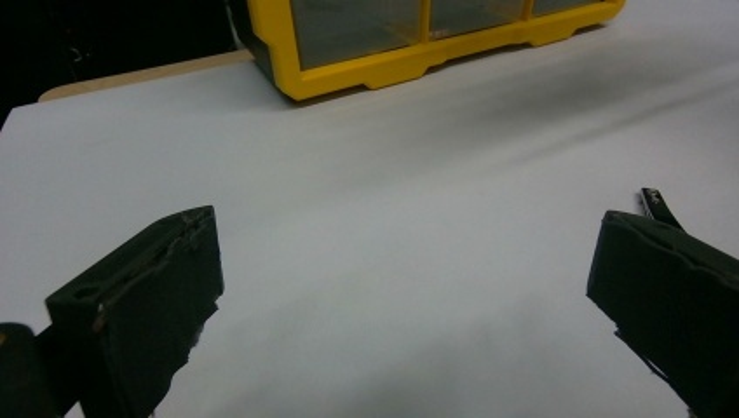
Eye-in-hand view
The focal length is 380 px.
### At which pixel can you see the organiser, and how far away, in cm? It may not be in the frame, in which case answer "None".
(410, 60), 32.6 centimeters

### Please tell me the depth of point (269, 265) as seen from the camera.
about 18.8 centimeters

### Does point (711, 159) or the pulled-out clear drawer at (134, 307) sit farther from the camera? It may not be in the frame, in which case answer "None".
None

